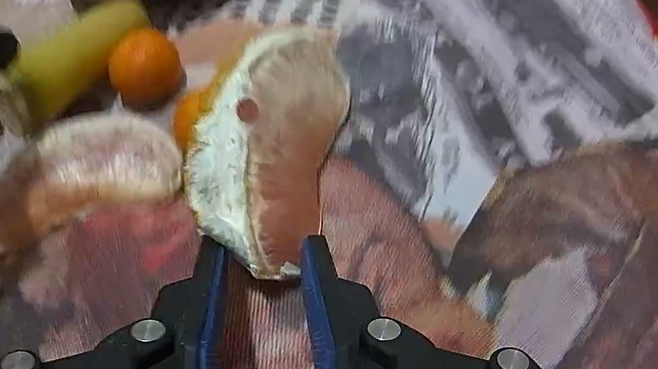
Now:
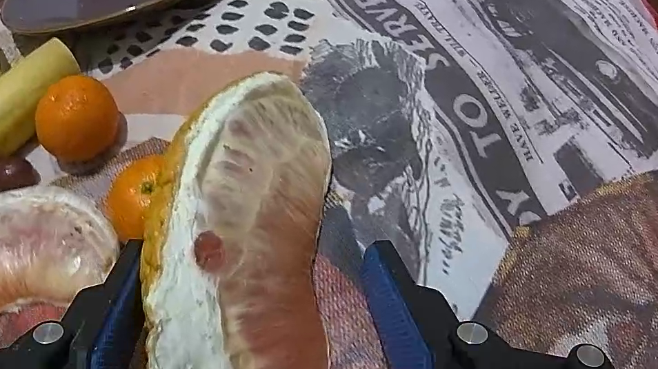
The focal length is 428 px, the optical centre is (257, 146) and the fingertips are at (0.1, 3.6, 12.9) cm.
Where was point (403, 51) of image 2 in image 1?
[417, 31]
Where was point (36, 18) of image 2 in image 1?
out of view
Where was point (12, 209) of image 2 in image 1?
[89, 131]
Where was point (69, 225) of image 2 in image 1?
[142, 144]
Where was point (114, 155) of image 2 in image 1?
[174, 99]
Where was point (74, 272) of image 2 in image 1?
[143, 181]
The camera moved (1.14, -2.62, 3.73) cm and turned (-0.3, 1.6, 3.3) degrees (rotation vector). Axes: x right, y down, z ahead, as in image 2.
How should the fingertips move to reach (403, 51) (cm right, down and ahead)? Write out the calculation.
In image 1: (417, 31)
Lens distortion: too large to triangulate
Depth by eye ≈ 17.7 cm
Right of the camera ≈ 6.4 cm
Down from the camera ≈ -4.2 cm
Offset = (right, down, depth) - fingertips = (6.4, -4.2, 17.7) - (0.1, 3.6, 12.9) = (6.3, -7.8, 4.8) cm
Between the fingers? no
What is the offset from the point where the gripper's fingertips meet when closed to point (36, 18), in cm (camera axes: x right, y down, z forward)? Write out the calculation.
In image 1: out of view, so can't triangulate
Depth by eye ≈ 24.9 cm
Right of the camera ≈ -14.7 cm
Down from the camera ≈ -8.6 cm
Offset = (right, down, depth) - fingertips = (-14.7, -8.6, 24.9) - (0.1, 3.6, 12.9) = (-14.8, -12.2, 12.0) cm
Between the fingers? no
